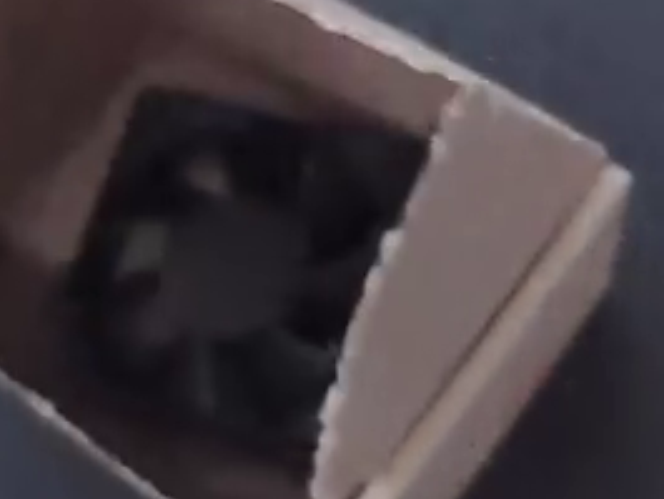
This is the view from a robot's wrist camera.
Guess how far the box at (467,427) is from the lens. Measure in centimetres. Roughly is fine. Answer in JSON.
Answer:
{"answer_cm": 32}
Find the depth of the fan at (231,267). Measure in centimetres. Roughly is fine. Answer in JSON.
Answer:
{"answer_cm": 39}
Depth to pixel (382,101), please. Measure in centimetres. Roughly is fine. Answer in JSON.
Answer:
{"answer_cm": 40}
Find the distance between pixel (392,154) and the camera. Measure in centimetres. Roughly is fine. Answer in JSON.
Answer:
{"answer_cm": 39}
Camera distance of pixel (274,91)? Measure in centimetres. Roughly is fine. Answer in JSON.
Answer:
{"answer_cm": 43}
